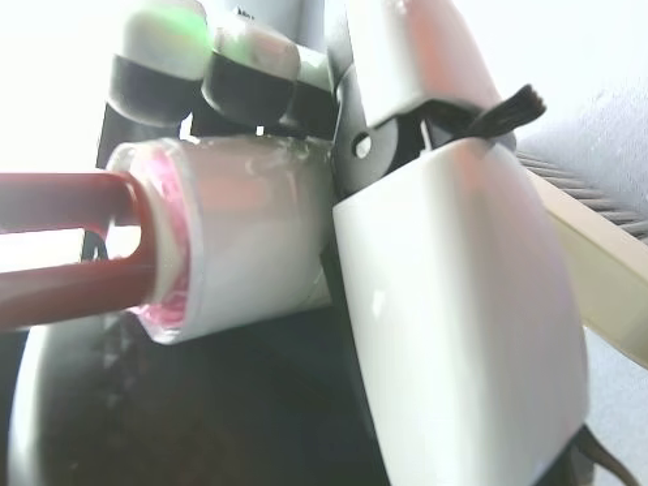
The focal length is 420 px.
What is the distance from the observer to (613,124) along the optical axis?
19.2cm

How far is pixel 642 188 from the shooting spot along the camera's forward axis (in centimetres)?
19.0

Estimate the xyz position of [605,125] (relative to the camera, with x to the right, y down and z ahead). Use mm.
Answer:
(137, -57, 195)

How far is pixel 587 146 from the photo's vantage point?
0.206 meters

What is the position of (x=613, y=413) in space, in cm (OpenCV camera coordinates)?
(17.4, 10.3, 23.8)

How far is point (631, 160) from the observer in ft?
0.625

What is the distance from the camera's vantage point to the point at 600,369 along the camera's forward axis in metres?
0.237

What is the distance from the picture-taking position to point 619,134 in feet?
0.627

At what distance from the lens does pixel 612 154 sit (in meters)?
0.197

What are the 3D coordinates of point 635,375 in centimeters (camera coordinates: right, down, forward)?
(17.3, 7.4, 21.9)

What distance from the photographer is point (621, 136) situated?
0.625ft

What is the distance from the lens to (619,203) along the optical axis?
200 millimetres
